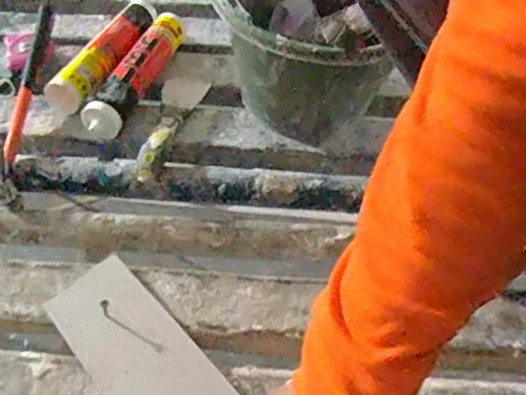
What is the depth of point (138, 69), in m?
0.709
